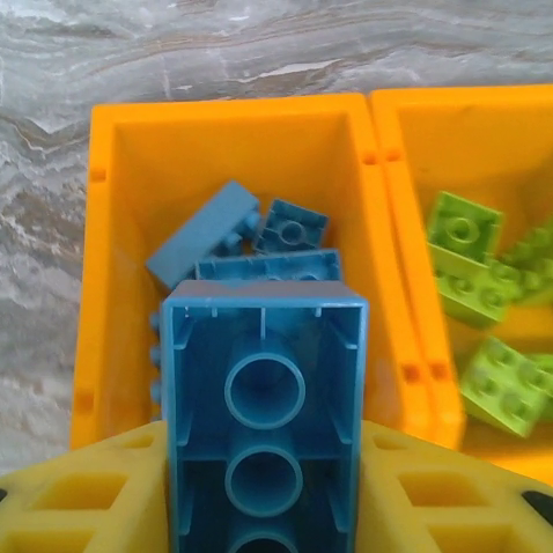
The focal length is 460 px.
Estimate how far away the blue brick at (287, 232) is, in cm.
23.8
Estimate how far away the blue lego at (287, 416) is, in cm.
7.5
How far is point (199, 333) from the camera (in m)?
0.09
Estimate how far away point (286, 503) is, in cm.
7.7
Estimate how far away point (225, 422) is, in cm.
8.6
